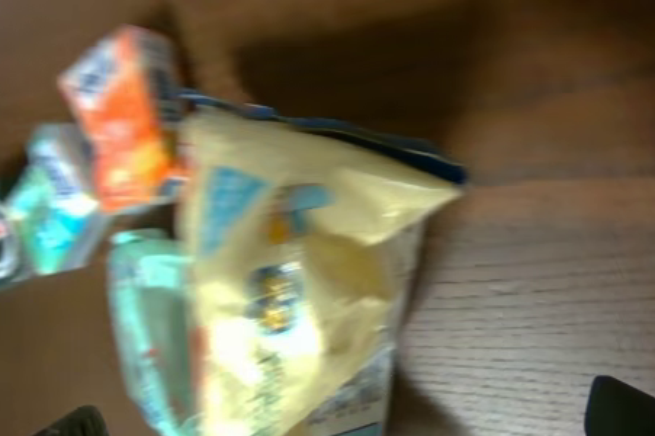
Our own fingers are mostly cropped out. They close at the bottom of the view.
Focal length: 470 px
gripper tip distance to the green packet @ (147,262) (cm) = 14.1
